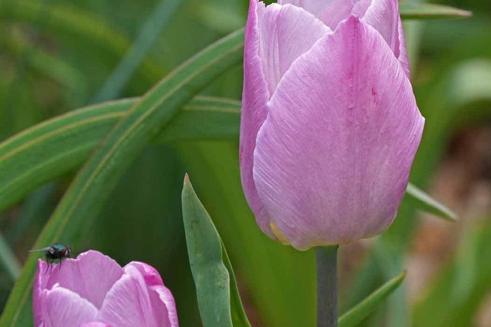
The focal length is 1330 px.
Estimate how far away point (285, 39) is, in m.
0.297
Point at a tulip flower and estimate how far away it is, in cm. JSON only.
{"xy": [325, 110], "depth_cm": 28.7}
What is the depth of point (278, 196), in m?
0.295
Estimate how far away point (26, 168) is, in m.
0.369
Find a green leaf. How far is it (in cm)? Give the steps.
Position in the image: (431, 12)
Edge pixels: (399, 10), (472, 13)
Span in the image = √((472 − 399)² + (13 − 10)²) = 73 px
Physical span ≈ 2.1 cm
Depth = focal length × physical span / span in the image = 1330 × 2.1 / 73 = 38.3 cm
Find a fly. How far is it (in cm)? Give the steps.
Position in the image: (54, 253)
Edge pixels: (29, 252), (72, 252)
Span in the image = 72 − 29 = 43 px
Physical span ≈ 1.0 cm
Depth = focal length × physical span / span in the image = 1330 × 1.0 / 43 = 30.9 cm
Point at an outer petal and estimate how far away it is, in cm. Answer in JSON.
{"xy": [252, 112], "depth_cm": 29.8}
